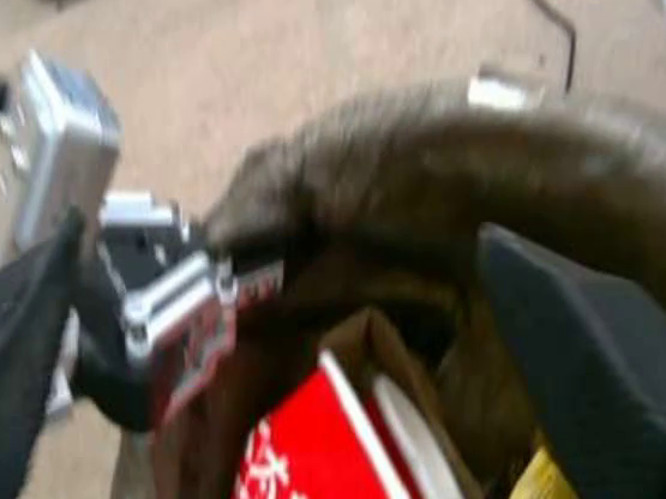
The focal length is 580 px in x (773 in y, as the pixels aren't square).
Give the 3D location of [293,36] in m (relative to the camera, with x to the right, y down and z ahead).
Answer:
(-0.079, -0.315, 1.180)

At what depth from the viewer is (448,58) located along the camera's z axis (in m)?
1.01

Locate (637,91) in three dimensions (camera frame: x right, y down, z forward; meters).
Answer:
(0.402, -0.157, 0.859)

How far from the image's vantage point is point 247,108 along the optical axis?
109.2 cm

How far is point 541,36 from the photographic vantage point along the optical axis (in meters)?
0.97

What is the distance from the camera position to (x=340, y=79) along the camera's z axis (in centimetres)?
105.8

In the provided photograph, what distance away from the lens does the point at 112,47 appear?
1.38m

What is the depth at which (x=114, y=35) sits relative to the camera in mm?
1411

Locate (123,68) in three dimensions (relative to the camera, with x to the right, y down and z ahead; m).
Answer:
(-0.479, -0.311, 1.310)

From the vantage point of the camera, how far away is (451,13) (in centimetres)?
107.3

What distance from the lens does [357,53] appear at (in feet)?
3.57

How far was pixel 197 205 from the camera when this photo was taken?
97.4cm
